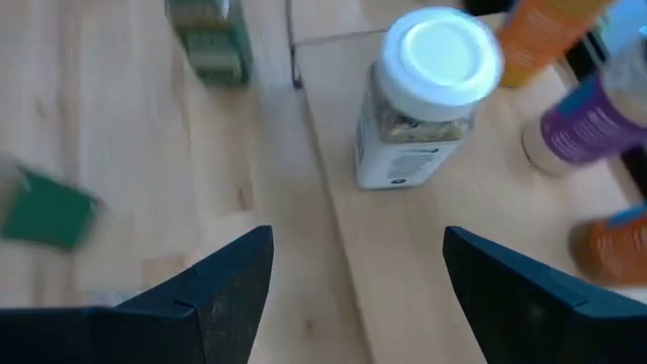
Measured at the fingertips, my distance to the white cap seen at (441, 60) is 7.1 cm.
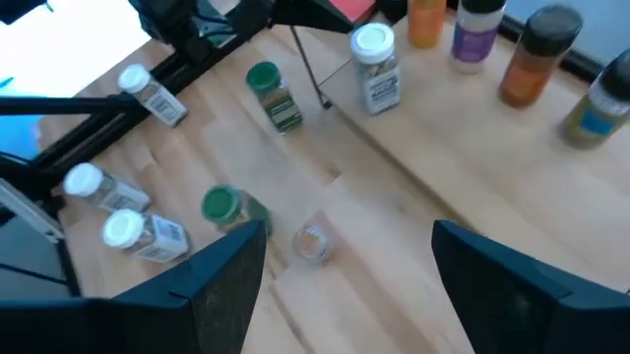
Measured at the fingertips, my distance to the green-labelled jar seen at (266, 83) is 33.2 cm.
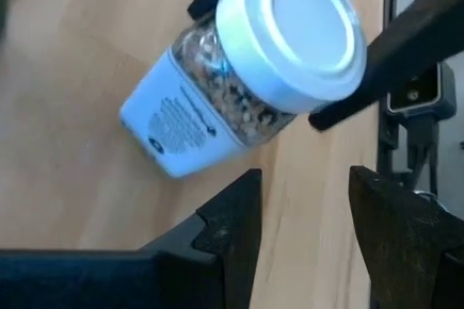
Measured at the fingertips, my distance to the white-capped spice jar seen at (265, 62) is 4.6 cm.
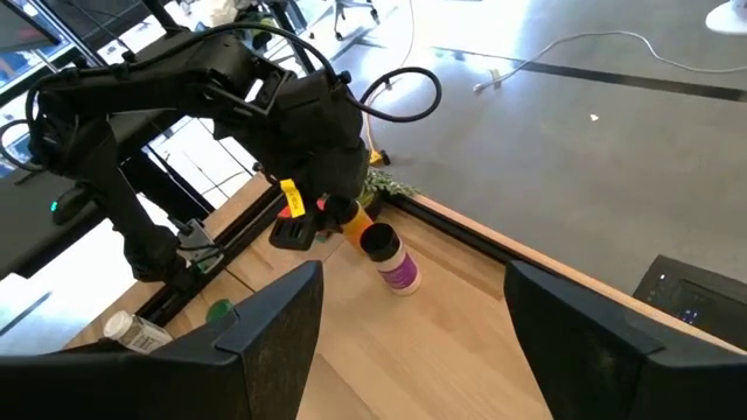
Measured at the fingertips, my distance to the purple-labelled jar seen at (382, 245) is 36.3 cm.
